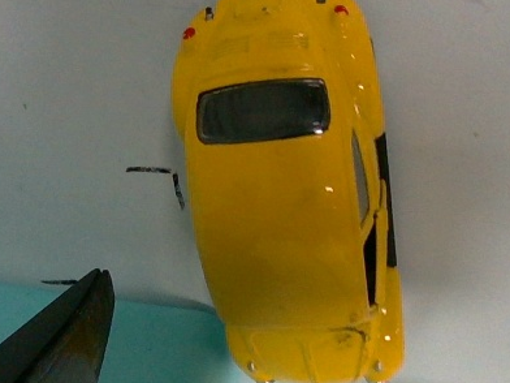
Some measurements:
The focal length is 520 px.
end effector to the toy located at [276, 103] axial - 0.007m.
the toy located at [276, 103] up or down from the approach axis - Up.
